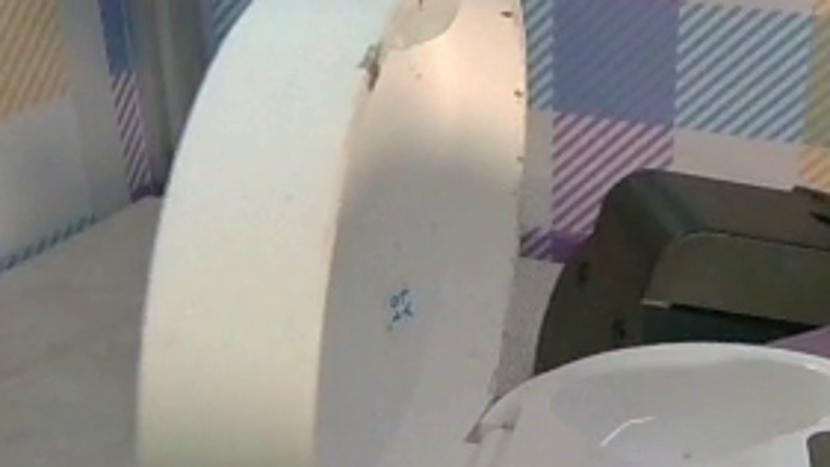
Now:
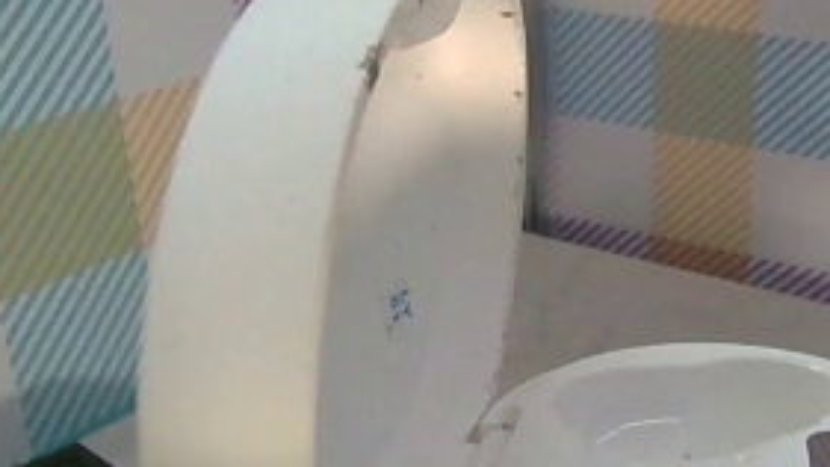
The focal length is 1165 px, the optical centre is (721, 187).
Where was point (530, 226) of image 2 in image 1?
hidden
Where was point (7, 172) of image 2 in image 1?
out of view
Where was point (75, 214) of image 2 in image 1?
out of view
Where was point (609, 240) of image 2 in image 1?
hidden
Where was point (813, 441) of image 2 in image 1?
on the gripper
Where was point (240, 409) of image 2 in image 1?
on the gripper
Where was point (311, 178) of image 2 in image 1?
on the gripper
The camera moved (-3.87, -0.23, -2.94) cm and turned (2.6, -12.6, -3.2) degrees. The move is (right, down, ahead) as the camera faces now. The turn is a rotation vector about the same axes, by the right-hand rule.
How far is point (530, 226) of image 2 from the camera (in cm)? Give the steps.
In image 1: hidden, so can't triangulate
Depth by eye ≈ 100.3 cm
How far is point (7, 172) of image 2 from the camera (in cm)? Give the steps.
In image 1: out of view, so can't triangulate
Depth by eye ≈ 58.7 cm
